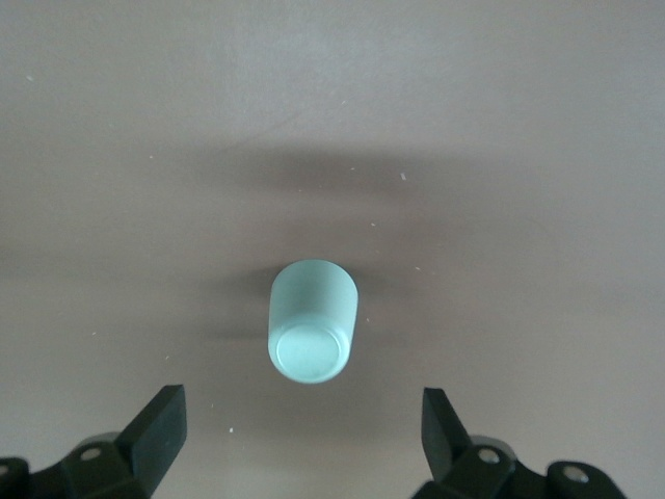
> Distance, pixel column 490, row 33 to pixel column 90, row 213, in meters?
My estimate is 0.33 m.
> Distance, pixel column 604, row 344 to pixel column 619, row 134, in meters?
My estimate is 0.19 m.
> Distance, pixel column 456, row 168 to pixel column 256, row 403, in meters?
My estimate is 0.28 m.
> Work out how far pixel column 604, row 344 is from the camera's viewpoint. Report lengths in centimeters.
Somewhere near 37 cm.
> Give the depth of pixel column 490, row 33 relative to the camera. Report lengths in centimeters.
Approximately 28 cm.
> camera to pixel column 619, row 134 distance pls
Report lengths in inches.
It's roughly 12 in from the lens.
